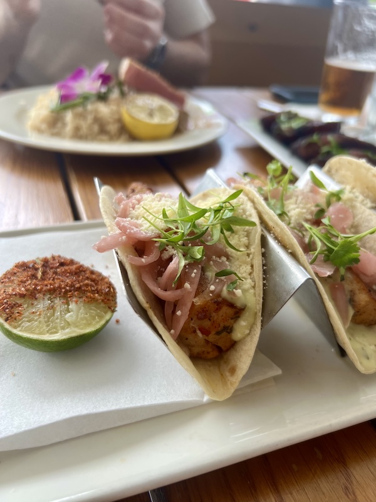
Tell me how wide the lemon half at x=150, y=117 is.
5.4 cm
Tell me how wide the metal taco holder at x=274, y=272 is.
9.1 cm
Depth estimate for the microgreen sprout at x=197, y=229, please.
31.8 cm
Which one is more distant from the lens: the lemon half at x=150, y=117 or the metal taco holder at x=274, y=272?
the lemon half
